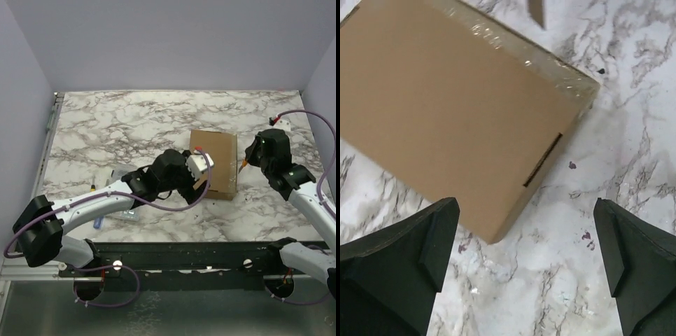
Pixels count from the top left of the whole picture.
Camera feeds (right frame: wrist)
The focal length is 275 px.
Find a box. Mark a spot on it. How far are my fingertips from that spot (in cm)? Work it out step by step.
Where the fingertips would meet: at (525, 206), depth ~ 14.9 cm
Box: at (437, 105), depth ~ 26.2 cm
Forward = object depth - fingertip depth = 26.2 - 14.9 = 11.3 cm
Right of the fingertips ~ -9.0 cm
Down from the fingertips ~ -8.2 cm
Total distance = sqrt(forward**2 + right**2 + down**2) = sqrt(11.3**2 + (-9.0)**2 + (-8.2)**2) = 16.6 cm
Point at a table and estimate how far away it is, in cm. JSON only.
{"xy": [648, 154], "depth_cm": 31.3}
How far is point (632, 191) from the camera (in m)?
0.30
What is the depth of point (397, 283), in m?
0.09
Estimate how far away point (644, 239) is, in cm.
8.8
